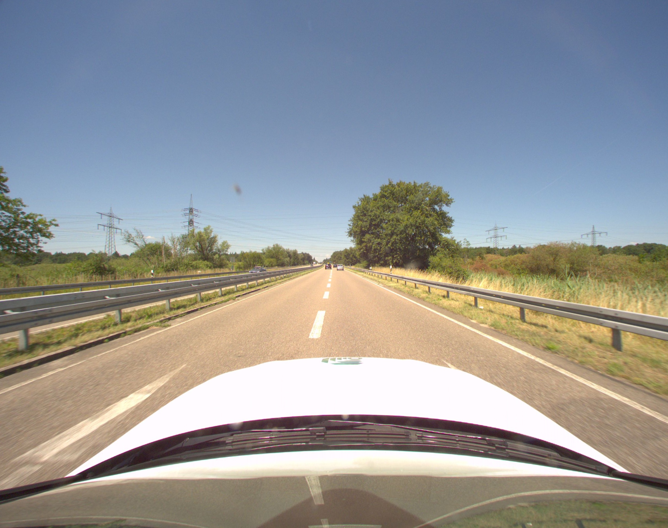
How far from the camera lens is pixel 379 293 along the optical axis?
12764 mm

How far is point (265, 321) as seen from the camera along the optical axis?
675 cm

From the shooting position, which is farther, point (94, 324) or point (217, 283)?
point (217, 283)

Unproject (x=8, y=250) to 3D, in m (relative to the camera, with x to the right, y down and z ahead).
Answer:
(-26.26, -0.95, 19.90)

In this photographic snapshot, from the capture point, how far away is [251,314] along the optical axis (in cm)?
786

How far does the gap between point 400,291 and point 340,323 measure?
777 centimetres

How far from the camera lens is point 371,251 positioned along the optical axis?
41.2m

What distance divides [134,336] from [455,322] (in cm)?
758

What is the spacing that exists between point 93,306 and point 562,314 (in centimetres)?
998

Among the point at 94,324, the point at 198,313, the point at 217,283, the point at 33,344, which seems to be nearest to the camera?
the point at 33,344

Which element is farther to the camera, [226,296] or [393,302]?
[226,296]

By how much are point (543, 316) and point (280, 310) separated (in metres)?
7.85

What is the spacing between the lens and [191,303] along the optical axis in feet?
32.4

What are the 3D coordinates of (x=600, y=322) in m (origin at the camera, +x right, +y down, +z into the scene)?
(4.38, 0.99, 4.18)

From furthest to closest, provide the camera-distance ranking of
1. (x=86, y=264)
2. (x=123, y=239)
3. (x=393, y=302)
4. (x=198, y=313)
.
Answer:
(x=123, y=239)
(x=86, y=264)
(x=393, y=302)
(x=198, y=313)

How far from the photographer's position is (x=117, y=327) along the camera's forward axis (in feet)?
19.2

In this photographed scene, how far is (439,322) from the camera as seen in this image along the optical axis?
640 centimetres

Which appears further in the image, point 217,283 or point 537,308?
point 217,283

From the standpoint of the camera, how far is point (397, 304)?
926 centimetres

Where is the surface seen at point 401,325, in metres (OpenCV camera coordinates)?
(1.53, 1.50, 6.06)

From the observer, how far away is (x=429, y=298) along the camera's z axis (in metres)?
10.3

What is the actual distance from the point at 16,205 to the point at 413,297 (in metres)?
27.7

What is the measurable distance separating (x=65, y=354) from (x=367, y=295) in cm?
1007
